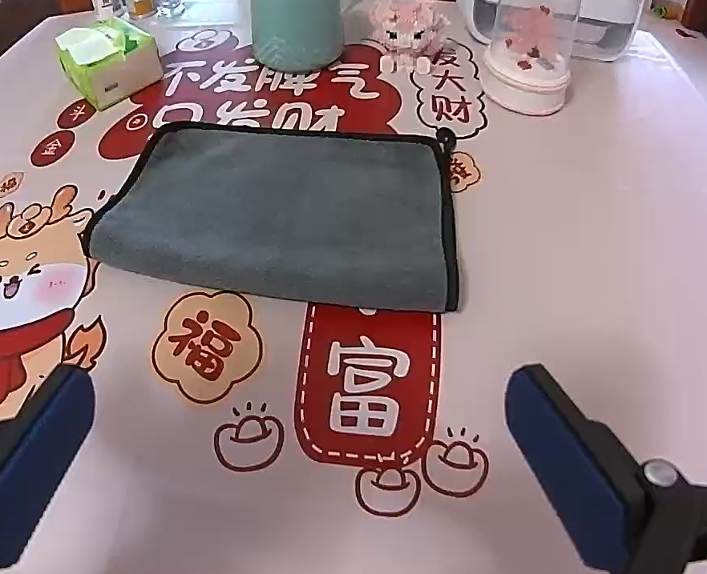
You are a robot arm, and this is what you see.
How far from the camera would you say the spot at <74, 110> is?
0.515 m
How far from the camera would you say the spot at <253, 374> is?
0.330 m
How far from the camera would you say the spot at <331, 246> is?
0.378 m
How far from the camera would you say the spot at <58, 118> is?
0.506 m
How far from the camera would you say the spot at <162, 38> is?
0.614 m
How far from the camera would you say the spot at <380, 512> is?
0.279 m
